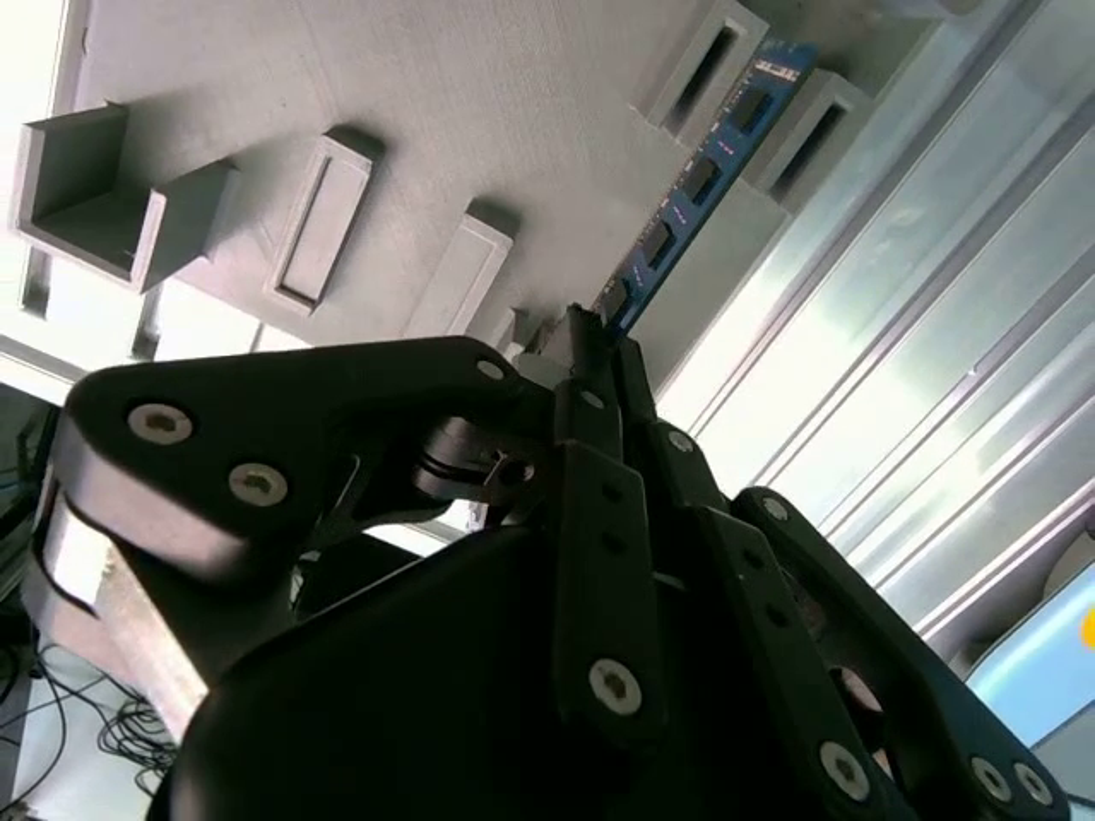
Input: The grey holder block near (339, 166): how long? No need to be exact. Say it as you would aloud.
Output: Six centimetres
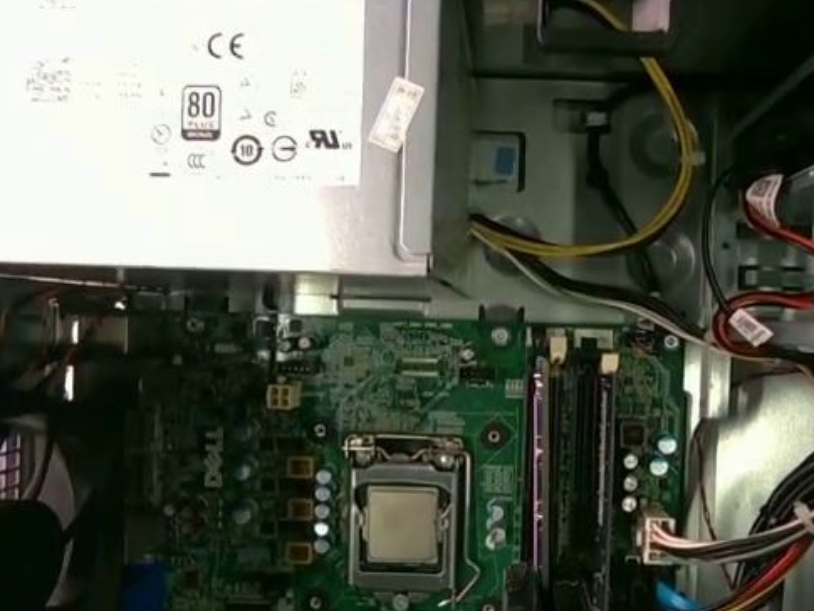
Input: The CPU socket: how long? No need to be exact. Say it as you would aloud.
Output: Seven centimetres
